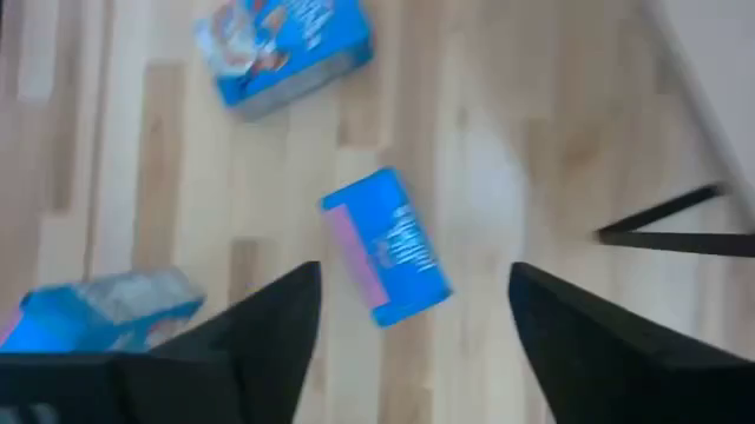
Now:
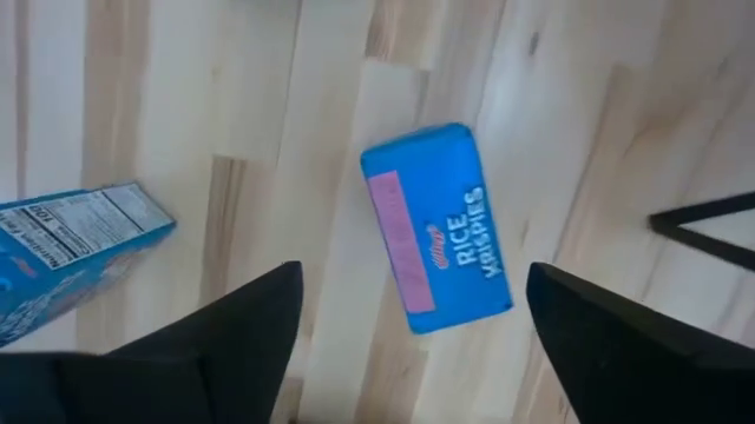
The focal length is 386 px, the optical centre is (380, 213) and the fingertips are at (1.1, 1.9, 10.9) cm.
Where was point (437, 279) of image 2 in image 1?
[386, 278]
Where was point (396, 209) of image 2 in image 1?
[348, 229]
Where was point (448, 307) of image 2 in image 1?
[401, 299]
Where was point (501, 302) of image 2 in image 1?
[440, 289]
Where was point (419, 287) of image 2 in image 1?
[374, 286]
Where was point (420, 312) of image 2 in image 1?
[379, 306]
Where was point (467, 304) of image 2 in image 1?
[414, 294]
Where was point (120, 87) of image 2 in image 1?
[163, 198]
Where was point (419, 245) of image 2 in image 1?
[368, 254]
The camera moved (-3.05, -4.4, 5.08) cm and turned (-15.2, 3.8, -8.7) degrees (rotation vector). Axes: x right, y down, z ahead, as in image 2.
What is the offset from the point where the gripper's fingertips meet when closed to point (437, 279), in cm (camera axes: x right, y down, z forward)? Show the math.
In image 1: (386, 278)
Lens distortion: small
With the camera's turn undone = (386, 278) rotated by (15.2, -3.8, 8.7) degrees = (358, 173)
Shift in y = 173 − 279 = -106 px
Pixels from centre = 173 − 213 = -40 px
Depth = (focal length × move down − pixels from centre × move ahead) / shift = (386 × (-4.4) − (-40) × 5.08) / (-106) = (-1698.4 − (-203.2)) / (-106) = -1495.2 / (-106) = 14.1 cm
Right of the camera = (x − centre x) × depth / focal length = (437 − 380) × 14.1 / 386 = 2.1 cm
Down from the camera = (y − centre y) × depth / focal length = (279 − 213) × 14.1 / 386 = 2.4 cm
Offset = (right, down, depth) − fingertips = (2.1, 2.4, 14.1) − (1.1, 1.9, 10.9) = (1.0, 0.5, 3.2) cm
Is that point where the fingertips would close? no
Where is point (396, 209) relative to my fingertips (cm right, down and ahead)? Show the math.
In image 1: (348, 229)
Lens distortion: small
With the camera's turn undone = (348, 229) rotated by (15.2, -3.8, 8.7) degrees = (327, 118)
Shift in y = 118 − 209 = -91 px
Pixels from centre = 118 − 213 = -95 px
Depth = (focal length × move down − pixels from centre × move ahead) / shift = (386 × (-4.4) − (-95) × 5.08) / (-91) = (-1698.4 − (-482.6)) / (-91) = -1215.8 / (-91) = 13.4 cm
Right of the camera = (x − centre x) × depth / focal length = (396 − 380) × 13.4 / 386 = 0.6 cm
Down from the camera = (y − centre y) × depth / focal length = (209 − 213) × 13.4 / 386 = -0.1 cm
Offset = (right, down, depth) − fingertips = (0.6, -0.1, 13.4) − (1.1, 1.9, 10.9) = (-0.5, -2.0, 2.5) cm
Is that point where the fingertips would close? no
